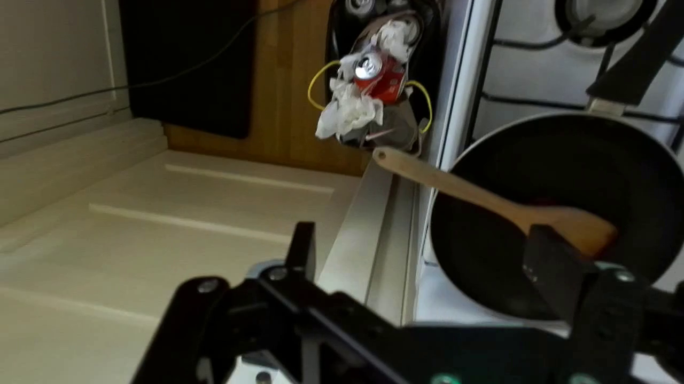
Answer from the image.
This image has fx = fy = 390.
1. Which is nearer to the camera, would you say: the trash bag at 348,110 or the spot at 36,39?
trash bag at 348,110
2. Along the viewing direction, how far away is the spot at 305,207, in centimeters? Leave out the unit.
136.4
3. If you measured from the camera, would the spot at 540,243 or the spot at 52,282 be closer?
spot at 540,243
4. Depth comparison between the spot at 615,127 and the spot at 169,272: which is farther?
spot at 169,272
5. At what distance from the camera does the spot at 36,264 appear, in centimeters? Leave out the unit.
92.2
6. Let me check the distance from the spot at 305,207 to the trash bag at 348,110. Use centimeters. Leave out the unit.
66.4
